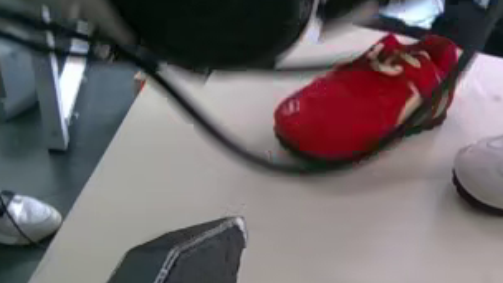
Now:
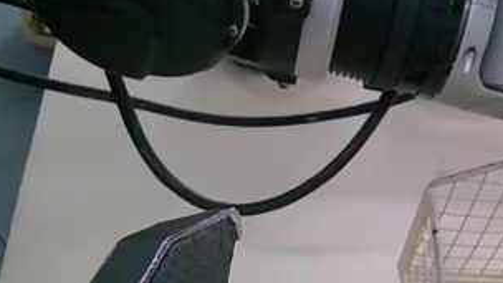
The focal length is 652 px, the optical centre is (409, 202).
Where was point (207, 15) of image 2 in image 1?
moved
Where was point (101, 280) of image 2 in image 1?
on the gripper
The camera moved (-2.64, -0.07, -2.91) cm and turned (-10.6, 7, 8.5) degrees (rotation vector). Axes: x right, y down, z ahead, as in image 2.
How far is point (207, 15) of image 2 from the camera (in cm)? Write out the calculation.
In image 1: it moved, so can't triangulate
Depth ≈ 18.5 cm
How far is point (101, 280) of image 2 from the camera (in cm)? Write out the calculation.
In image 1: it moves with the camera, so can't triangulate
Depth ≈ 7.2 cm
